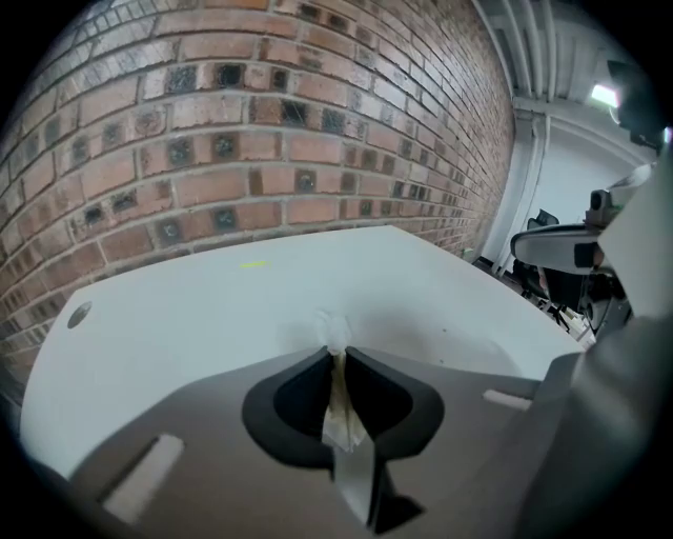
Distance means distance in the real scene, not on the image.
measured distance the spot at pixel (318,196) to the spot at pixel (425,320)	0.289 meters
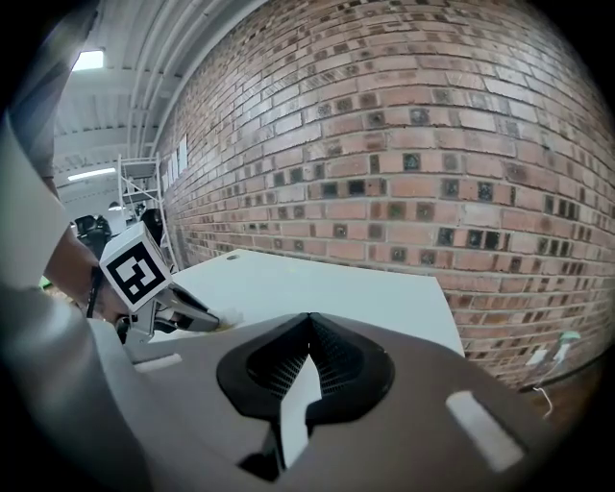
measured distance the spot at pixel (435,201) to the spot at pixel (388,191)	0.119 meters
